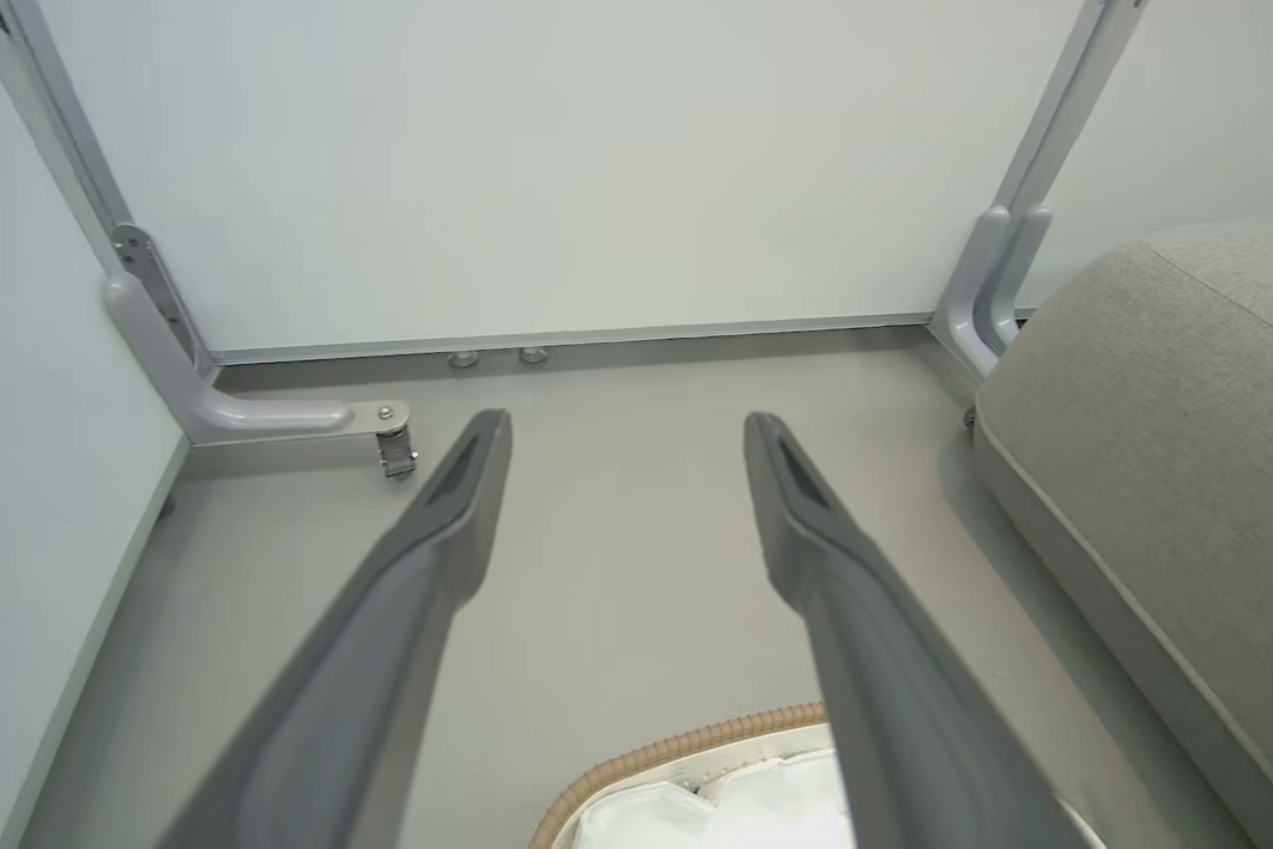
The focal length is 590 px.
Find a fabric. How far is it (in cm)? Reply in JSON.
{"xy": [1176, 398], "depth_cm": 41.8}
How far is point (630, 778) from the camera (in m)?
0.33
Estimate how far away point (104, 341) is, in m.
0.46
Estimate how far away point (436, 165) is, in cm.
57.5
